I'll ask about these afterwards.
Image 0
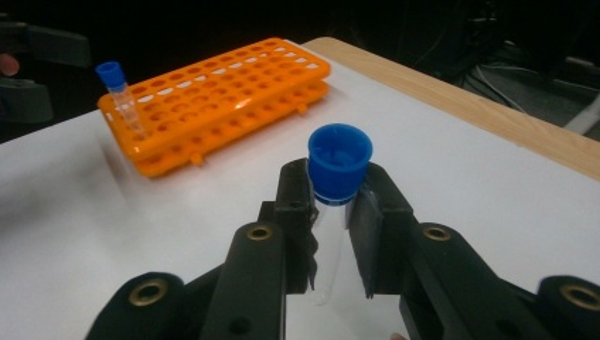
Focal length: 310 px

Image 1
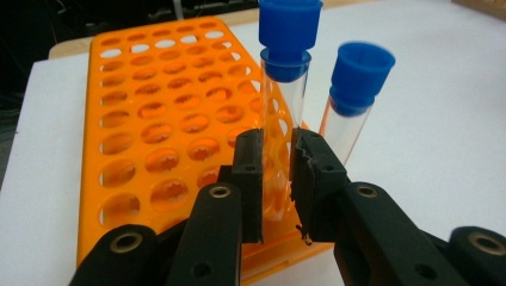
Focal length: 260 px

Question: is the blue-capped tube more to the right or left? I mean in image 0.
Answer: left

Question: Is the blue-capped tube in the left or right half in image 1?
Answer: right

